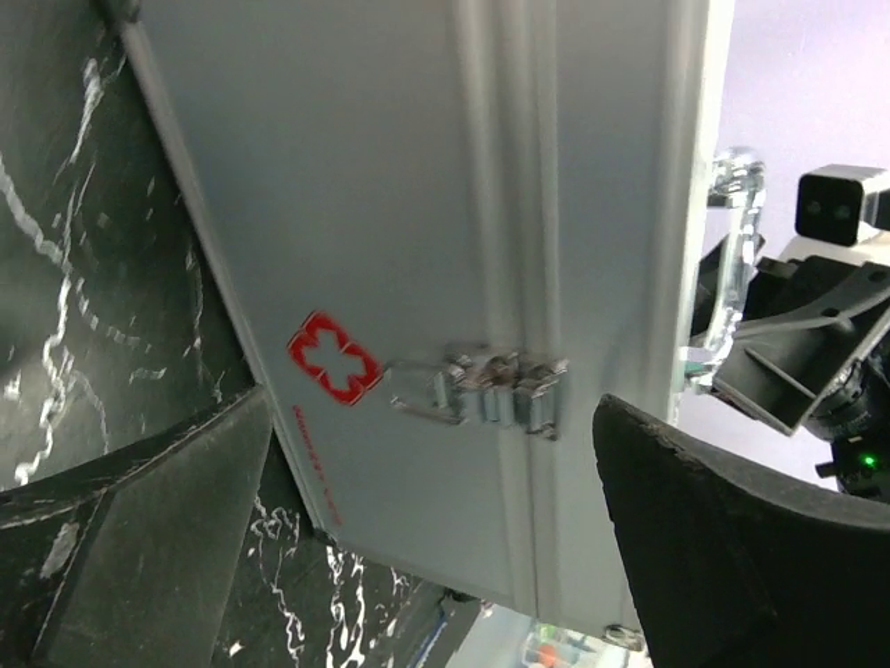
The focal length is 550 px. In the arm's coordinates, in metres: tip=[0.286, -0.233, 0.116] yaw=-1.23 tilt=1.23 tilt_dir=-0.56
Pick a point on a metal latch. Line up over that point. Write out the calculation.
Metal latch: pixel (508, 388)
Spot straight below the gripper: (170, 362)
Offset right in the picture: about 0.024 m
Offset up in the picture: about 0.000 m
Picture right, in the arm's axes = (cos(yaw), sin(yaw)) = (cos(-1.23), sin(-1.23)) = (0.334, -0.942)
Picture up, in the arm's axes = (-sin(yaw), cos(yaw)) = (0.942, 0.334)
Move = offset right * picture right + offset up * picture up = 0.024 * (0.334, -0.942) + 0.000 * (0.942, 0.334) = (0.008, -0.023) m
New position = tip + move = (0.286, -0.233) + (0.008, -0.023) = (0.294, -0.256) m
Length of the move = sqrt(0.008^2 + (-0.023)^2) = 0.024 m
Lined up to begin with (within 0.02 m)? 0.024 >= 0.02, so no
